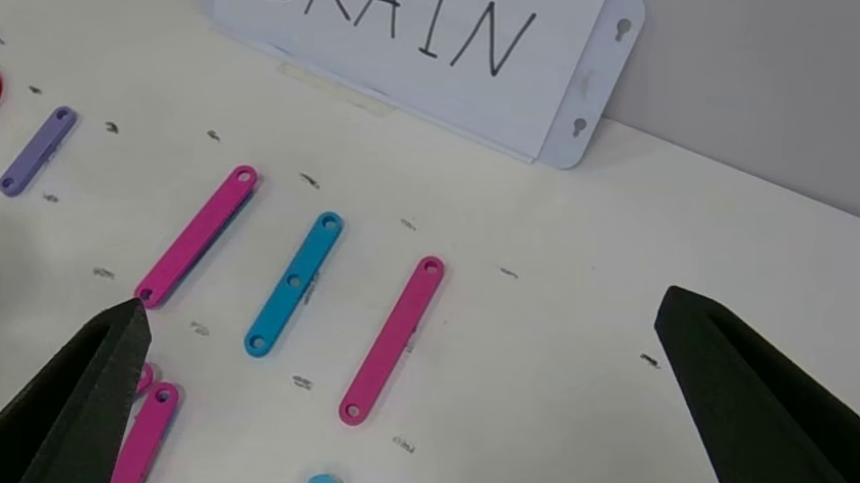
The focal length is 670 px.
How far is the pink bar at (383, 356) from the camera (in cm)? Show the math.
Real span ≈ 13.0 cm
Edges: (346, 424), (437, 258)
Span in pixels = √((437 - 346)² + (424 - 258)²) = 189 px
Distance = focal length · real span / span in pixels = 670 · 13.0 / 189 = 46.1 cm
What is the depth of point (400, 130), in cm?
50.3
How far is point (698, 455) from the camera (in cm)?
39.7
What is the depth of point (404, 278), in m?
0.457
